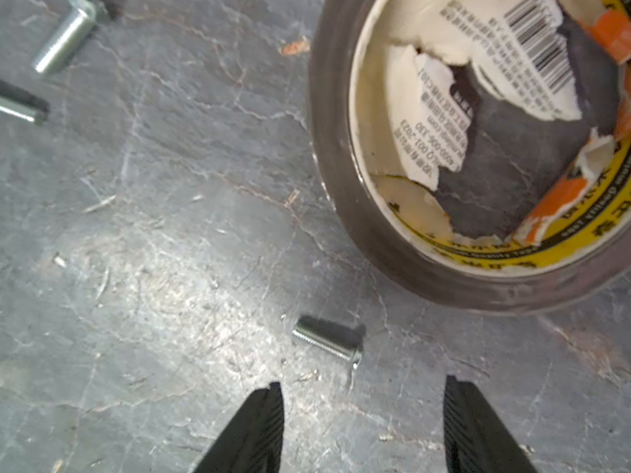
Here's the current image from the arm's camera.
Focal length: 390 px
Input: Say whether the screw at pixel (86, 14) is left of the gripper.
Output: Yes.
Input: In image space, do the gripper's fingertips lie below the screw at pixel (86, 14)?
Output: Yes.
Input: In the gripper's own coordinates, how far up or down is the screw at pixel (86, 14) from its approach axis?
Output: Up 8.3 cm.
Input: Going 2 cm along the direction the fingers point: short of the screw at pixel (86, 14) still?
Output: Yes.
